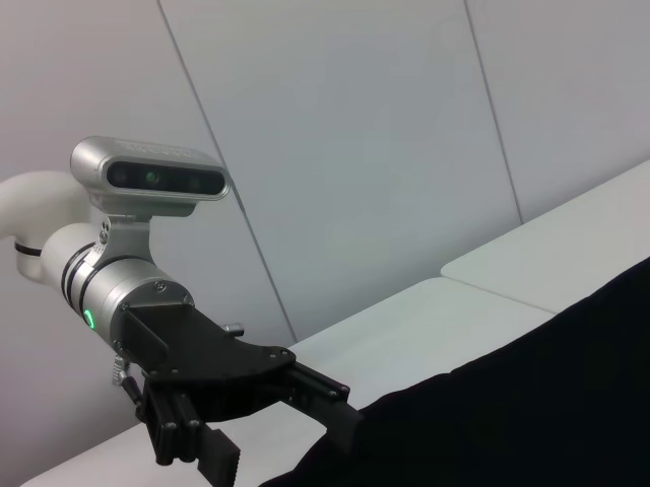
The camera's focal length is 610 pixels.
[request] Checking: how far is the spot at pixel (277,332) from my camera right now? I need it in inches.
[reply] 34.5 in
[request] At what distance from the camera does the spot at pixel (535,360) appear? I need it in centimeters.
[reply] 57.7 cm
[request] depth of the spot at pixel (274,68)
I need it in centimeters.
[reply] 80.2 cm
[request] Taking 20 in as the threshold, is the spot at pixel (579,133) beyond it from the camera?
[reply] yes
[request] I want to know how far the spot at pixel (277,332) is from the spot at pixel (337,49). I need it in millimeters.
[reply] 398 mm
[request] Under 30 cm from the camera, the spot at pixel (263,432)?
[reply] no
